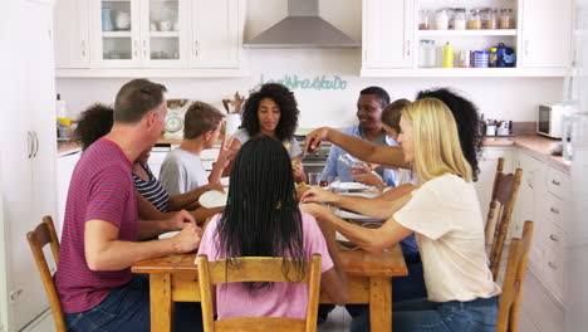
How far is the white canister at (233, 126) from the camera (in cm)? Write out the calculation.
Opposite edges: (233, 113), (233, 135)
Real size ≈ 17.6 cm
Size in the image = 135 - 113 = 22 px
Focal length ≈ 740 px
Distance from the camera = focal length · real size / size in the image = 740 · 17.6 / 22 = 592.0 cm
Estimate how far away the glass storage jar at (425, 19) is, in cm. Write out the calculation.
Opposite edges: (425, 9), (424, 30)
Real size ≈ 15.9 cm
Size in the image = √((425 - 424)² + (30 - 9)²) = 21 px
Distance from the camera = focal length · real size / size in the image = 740 · 15.9 / 21 = 560.3 cm
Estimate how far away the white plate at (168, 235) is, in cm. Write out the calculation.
Opposite edges: (157, 237), (180, 232)
Real size ≈ 8.4 cm
Size in the image = √((180 - 157)² + (237 - 232)²) = 24 px
Distance from the camera = focal length · real size / size in the image = 740 · 8.4 / 24 = 259.0 cm
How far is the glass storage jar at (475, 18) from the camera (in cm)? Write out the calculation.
Opposite edges: (474, 9), (474, 29)
Real size ≈ 15.7 cm
Size in the image = 29 - 9 = 20 px
Distance from the camera = focal length · real size / size in the image = 740 · 15.7 / 20 = 580.9 cm
